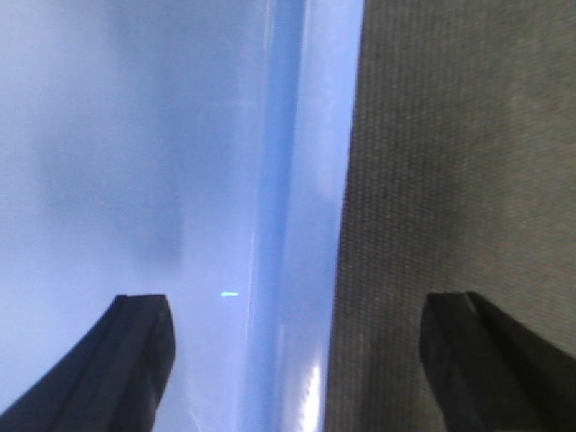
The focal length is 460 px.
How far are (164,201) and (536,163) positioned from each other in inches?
4.44

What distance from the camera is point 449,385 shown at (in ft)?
0.303

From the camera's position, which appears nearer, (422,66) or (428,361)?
(428,361)

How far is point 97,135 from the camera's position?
133 millimetres

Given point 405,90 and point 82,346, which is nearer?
point 82,346

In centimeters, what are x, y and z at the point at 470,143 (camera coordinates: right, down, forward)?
(5.5, -2.2, 13.8)

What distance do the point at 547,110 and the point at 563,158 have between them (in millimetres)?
16

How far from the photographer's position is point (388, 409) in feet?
0.529

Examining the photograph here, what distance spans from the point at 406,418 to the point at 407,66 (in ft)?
0.376

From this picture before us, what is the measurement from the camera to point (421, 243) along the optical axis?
14.5cm

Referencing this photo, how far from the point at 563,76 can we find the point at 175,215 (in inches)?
4.83

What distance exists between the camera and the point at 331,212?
0.119m

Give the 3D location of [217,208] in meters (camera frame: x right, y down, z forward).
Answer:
(-0.021, -0.002, 0.136)

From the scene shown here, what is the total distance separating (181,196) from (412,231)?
0.072 metres

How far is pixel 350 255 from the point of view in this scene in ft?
0.475

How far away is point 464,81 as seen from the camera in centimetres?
13.4

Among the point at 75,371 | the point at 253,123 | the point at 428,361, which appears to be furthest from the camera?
the point at 253,123

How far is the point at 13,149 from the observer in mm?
134

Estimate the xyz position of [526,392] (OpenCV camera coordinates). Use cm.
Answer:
(4.0, 2.9, 7.8)

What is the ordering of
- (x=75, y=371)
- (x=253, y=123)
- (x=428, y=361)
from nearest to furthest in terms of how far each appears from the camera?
1. (x=75, y=371)
2. (x=428, y=361)
3. (x=253, y=123)

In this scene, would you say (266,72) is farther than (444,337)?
Yes

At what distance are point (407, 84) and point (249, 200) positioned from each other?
2.26 inches

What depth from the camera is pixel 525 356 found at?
0.082 metres
